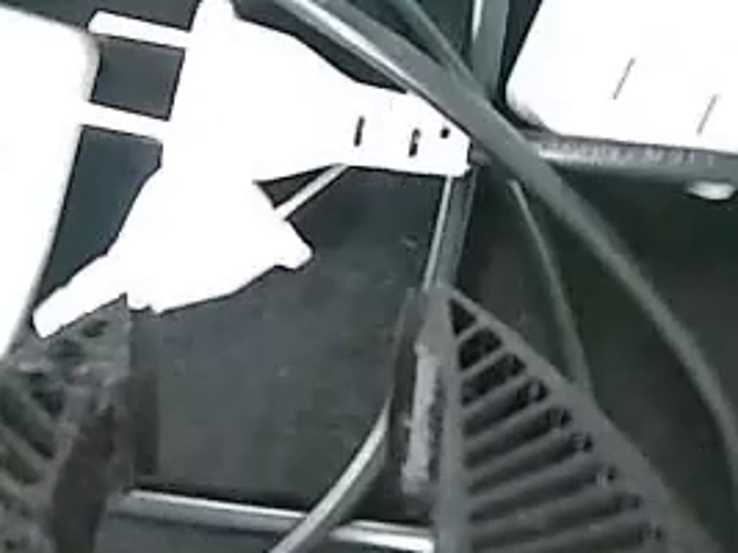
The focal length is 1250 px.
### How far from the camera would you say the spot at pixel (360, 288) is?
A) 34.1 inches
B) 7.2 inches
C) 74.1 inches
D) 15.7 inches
B

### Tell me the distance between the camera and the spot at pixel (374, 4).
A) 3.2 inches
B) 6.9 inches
B

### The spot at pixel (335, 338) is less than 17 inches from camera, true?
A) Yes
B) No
A

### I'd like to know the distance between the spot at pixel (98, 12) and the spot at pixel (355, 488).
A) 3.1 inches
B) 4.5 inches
A

